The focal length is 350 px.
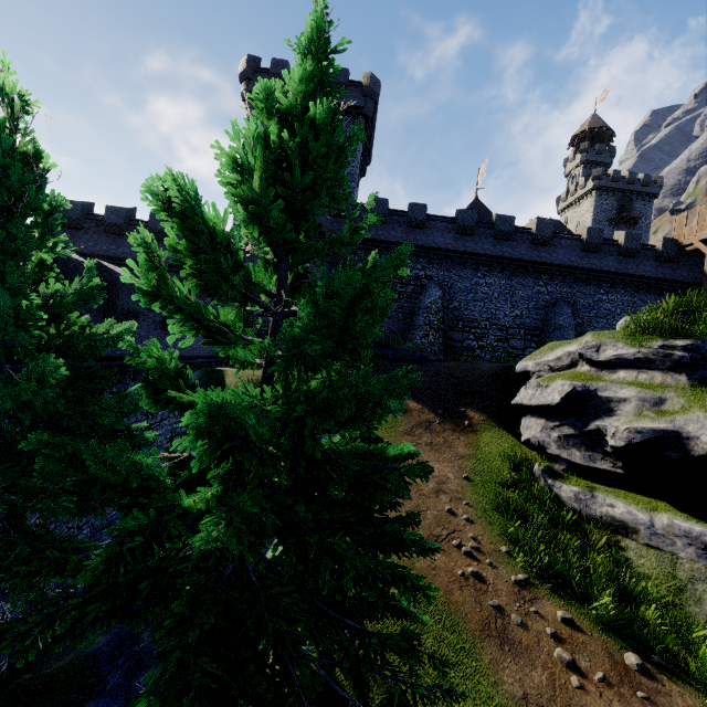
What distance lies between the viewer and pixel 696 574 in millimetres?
8641

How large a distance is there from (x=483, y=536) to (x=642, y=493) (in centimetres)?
481

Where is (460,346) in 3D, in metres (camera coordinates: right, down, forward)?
(8.51, -0.57, 28.20)

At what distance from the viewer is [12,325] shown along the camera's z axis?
609cm

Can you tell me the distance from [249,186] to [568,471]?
1281 cm

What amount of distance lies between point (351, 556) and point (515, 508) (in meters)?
9.68

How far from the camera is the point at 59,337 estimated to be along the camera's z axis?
7305 mm

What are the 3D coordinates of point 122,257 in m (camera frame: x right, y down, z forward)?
(-16.03, -6.62, 24.48)

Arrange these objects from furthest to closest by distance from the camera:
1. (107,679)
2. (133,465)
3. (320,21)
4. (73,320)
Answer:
(107,679), (73,320), (320,21), (133,465)

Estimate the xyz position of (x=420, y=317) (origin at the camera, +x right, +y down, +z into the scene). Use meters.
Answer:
(5.14, -2.76, 27.20)

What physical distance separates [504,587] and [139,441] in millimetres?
9331

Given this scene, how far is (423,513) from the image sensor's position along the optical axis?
1045cm

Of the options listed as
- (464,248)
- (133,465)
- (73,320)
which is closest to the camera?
(133,465)

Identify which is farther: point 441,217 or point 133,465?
point 441,217

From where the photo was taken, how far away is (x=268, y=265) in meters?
5.91

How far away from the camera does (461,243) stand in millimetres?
27766

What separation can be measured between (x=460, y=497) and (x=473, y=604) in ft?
12.5

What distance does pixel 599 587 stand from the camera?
27.0 ft

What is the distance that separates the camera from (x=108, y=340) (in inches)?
281

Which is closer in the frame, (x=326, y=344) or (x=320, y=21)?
(x=326, y=344)

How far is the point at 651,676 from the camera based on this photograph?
23.1 feet

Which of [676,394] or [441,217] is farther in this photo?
[441,217]

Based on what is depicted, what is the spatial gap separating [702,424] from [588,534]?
4.36 meters
